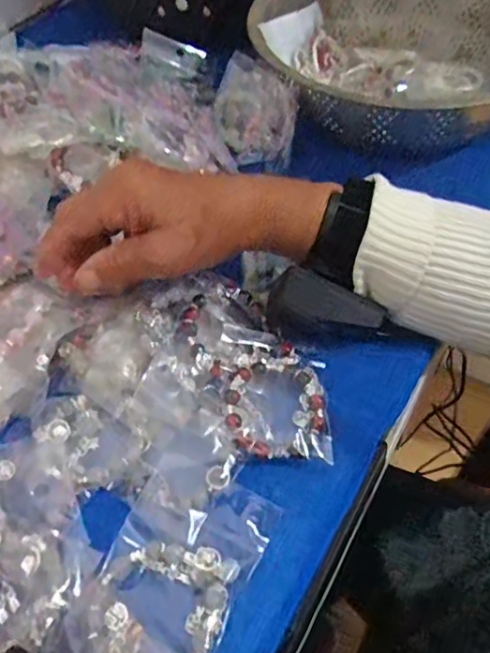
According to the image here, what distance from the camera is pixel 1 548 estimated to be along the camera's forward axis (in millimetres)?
276

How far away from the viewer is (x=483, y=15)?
518mm

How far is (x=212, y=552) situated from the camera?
0.28m

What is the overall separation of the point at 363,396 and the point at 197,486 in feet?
0.37

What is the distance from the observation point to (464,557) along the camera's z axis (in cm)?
48.5

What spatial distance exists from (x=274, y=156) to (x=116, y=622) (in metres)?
0.36

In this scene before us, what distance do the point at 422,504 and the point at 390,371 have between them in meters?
0.27

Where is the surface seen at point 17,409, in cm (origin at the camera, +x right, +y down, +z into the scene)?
(-13.0, 4.8, 32.8)

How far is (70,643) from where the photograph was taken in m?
0.26

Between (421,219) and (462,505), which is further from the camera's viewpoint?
(462,505)

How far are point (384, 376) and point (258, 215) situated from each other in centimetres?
12.8

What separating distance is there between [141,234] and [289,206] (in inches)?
3.46

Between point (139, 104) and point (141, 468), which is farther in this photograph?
point (139, 104)

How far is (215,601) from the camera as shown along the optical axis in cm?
27.0

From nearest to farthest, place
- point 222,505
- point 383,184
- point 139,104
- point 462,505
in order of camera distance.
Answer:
point 222,505, point 383,184, point 139,104, point 462,505

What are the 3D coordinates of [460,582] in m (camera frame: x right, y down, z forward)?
(0.187, 0.222, 0.471)

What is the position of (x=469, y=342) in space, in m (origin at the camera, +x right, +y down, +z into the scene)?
(0.143, 0.010, 0.339)

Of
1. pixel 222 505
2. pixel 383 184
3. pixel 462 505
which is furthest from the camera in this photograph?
pixel 462 505

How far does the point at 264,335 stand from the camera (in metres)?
0.35

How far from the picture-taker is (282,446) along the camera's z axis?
310 millimetres

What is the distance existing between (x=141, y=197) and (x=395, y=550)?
401 mm

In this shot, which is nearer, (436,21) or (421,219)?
(421,219)

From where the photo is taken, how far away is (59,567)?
0.898 ft
